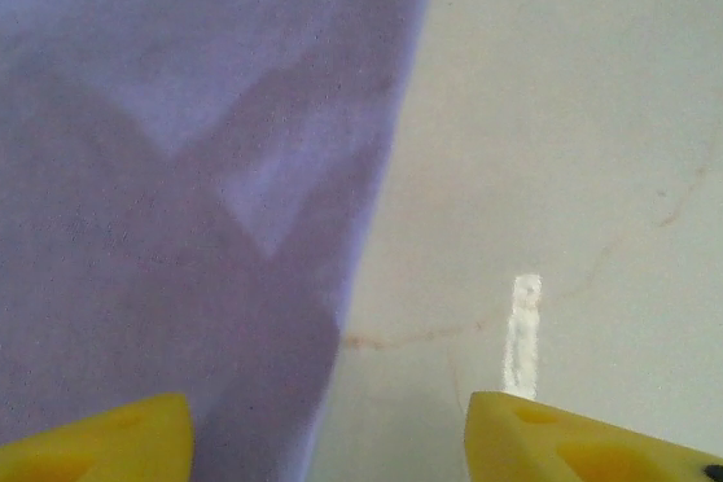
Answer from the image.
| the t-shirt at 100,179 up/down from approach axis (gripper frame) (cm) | up by 3.0 |
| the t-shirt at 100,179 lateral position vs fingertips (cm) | left by 5.5 |
